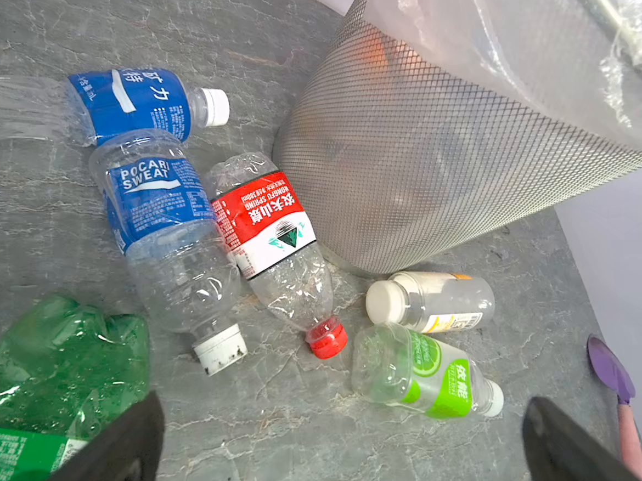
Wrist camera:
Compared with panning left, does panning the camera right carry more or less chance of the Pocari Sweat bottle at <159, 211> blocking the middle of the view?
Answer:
less
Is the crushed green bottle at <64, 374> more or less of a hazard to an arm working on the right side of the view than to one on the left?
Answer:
less
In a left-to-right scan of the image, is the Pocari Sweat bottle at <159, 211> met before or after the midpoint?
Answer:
before
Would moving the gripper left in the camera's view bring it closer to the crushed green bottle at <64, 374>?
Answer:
yes
